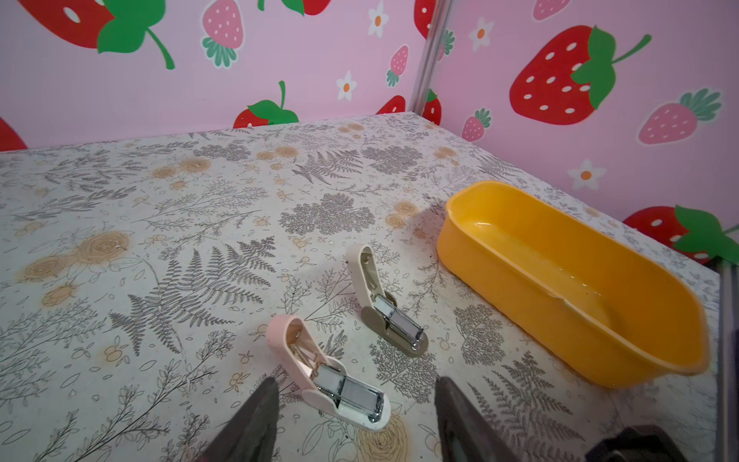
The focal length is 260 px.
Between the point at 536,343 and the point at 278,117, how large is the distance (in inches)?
23.65

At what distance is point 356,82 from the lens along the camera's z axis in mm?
655

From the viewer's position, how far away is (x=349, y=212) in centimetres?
37.2

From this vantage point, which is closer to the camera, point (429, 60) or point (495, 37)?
point (495, 37)

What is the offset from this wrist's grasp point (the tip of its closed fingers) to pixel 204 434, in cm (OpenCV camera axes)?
(-10.3, 7.0, 8.0)

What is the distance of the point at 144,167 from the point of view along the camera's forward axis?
36.7 centimetres

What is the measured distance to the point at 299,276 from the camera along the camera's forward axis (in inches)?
10.97

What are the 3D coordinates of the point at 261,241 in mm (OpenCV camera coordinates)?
(-115, 0, 305)

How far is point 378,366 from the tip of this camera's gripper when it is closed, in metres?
0.142

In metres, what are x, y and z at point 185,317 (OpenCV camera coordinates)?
(-0.153, 0.062, 0.227)

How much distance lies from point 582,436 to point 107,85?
2.303 ft

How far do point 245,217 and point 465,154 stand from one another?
0.513 meters

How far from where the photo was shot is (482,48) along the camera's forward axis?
0.648 m

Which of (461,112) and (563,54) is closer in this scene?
(563,54)

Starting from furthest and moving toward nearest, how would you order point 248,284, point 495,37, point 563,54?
point 495,37
point 563,54
point 248,284

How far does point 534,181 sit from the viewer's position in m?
0.565

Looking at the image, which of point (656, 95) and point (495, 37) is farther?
point (495, 37)

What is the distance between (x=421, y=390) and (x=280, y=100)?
0.578 meters

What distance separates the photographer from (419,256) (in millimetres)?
333

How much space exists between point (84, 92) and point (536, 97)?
84.7 cm

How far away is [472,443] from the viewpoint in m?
0.064

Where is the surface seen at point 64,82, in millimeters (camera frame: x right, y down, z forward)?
(-415, -212, 365)

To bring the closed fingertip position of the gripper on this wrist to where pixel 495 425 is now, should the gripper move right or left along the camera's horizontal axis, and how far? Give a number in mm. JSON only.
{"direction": "right", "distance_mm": 112}

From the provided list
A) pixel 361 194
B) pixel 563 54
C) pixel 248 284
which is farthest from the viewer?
pixel 563 54

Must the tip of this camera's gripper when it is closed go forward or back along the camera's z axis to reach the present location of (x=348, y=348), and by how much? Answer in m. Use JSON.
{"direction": "forward", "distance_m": 0.138}

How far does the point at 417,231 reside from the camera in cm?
36.8

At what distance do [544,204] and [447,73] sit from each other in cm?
56.1
